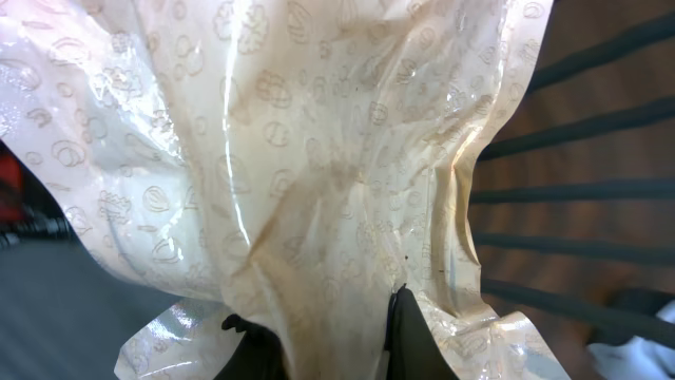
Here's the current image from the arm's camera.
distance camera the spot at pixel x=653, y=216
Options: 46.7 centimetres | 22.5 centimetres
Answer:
46.7 centimetres
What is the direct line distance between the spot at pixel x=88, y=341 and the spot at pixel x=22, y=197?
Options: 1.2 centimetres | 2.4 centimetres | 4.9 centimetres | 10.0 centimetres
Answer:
10.0 centimetres
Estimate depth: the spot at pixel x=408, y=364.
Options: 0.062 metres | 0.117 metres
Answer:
0.062 metres
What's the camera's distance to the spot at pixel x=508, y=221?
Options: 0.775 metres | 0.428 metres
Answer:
0.428 metres
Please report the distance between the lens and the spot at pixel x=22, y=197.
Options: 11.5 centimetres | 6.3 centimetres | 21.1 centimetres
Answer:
21.1 centimetres
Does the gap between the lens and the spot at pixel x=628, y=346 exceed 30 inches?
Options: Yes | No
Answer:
No
